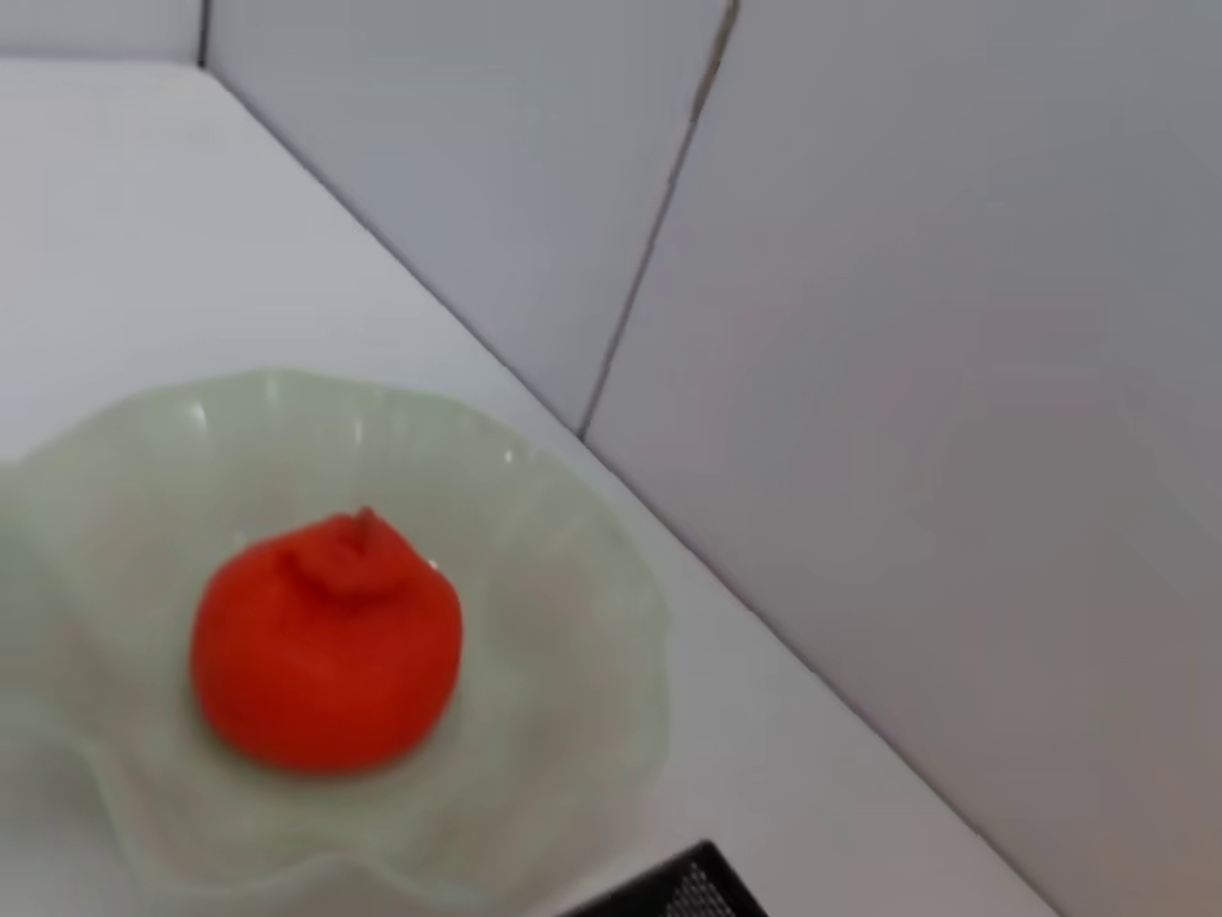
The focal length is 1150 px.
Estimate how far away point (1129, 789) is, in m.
0.40
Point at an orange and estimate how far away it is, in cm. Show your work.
Pixel: (325, 640)
Endpoints: (198, 696), (459, 604)
Span in the image = sqrt((459 - 198)^2 + (696 - 604)^2) = 277 px
True span ≈ 8.3 cm
Distance from the camera = focal length * true span / span in the image = 1150 * 8.3 / 277 = 34.5 cm
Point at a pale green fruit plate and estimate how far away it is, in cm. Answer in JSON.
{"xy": [583, 575], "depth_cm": 42.4}
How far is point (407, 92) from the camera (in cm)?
59.8
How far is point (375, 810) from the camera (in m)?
0.37
